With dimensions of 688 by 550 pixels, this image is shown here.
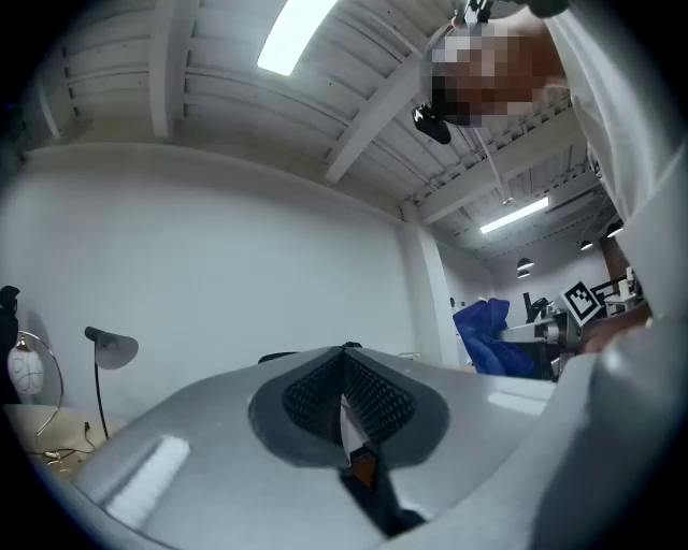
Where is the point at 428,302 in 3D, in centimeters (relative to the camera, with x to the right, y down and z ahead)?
(91.6, 31.1, 164.7)

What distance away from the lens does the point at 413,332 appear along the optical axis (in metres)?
1.611

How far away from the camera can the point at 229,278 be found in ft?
3.270

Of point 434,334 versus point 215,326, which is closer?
point 215,326

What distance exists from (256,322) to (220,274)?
423 millimetres

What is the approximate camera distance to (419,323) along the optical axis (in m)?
1.655

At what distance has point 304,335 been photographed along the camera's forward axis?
43.98 inches

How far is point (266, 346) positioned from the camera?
38.06 inches

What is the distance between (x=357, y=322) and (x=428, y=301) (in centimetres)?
86.8

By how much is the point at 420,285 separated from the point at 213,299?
76.87 inches

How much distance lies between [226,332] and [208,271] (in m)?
0.441

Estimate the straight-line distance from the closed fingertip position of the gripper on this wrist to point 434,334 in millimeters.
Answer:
1764

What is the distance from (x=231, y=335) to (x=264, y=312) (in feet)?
0.891

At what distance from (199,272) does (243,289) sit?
1.111 feet

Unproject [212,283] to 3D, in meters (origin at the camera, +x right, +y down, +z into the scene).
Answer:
(-0.899, 0.061, 0.923)

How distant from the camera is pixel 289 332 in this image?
1076 mm

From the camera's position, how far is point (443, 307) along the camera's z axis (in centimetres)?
162.6

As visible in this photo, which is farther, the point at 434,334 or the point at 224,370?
the point at 434,334

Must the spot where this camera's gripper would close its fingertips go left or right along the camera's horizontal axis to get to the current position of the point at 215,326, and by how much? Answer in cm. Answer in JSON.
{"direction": "left", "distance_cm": 83.3}

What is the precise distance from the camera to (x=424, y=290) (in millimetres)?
1720

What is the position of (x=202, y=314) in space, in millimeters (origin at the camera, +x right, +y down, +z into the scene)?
(-910, 258, 829)

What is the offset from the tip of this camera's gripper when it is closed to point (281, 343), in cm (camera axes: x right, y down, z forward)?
(-44.3, 42.2, 91.1)

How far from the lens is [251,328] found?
96.3 centimetres
